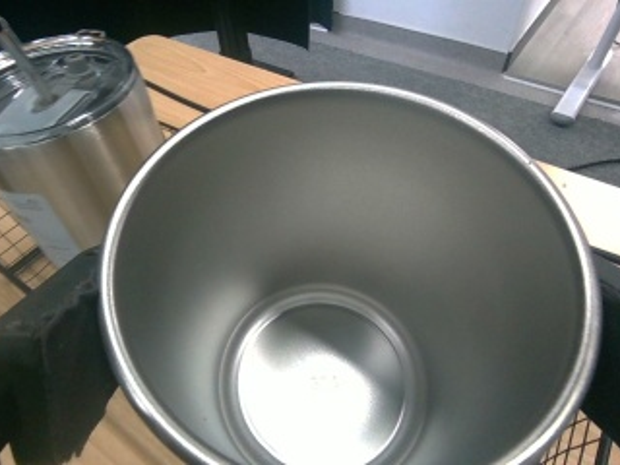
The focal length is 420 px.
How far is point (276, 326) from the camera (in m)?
0.117
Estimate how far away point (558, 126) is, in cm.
145.1
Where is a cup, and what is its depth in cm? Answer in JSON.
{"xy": [338, 291], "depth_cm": 12.0}
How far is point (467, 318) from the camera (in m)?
0.092
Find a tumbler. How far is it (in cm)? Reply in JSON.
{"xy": [49, 126], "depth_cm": 17.1}
